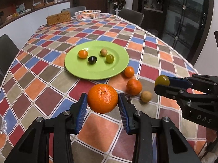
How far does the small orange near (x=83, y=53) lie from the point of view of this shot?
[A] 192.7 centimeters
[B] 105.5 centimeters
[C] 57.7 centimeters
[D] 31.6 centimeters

[D]

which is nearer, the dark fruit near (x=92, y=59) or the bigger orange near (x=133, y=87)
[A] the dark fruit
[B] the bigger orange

[B]

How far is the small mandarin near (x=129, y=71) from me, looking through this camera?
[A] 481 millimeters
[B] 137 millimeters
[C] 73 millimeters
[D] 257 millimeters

[D]

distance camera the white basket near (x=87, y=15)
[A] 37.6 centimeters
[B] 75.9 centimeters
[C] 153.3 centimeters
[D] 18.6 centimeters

[B]

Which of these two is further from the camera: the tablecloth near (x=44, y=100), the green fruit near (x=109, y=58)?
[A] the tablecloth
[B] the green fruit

[B]

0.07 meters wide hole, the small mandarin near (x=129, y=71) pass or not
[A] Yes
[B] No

[A]

